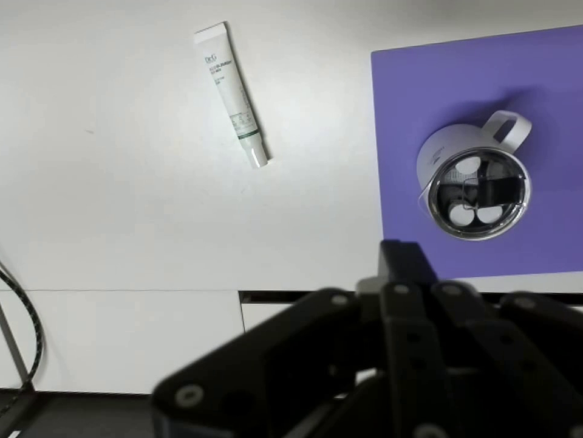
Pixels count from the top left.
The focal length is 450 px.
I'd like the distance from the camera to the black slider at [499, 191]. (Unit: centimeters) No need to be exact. 37 cm from the camera.
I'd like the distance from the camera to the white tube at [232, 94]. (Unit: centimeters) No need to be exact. 45 cm from the camera.
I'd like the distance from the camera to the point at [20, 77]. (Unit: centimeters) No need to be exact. 50 cm from the camera.
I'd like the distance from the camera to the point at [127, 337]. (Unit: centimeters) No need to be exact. 62 cm from the camera.
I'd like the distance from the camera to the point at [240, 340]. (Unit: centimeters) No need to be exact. 10 cm from the camera.
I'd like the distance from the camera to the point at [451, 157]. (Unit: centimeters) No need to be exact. 36 cm from the camera.
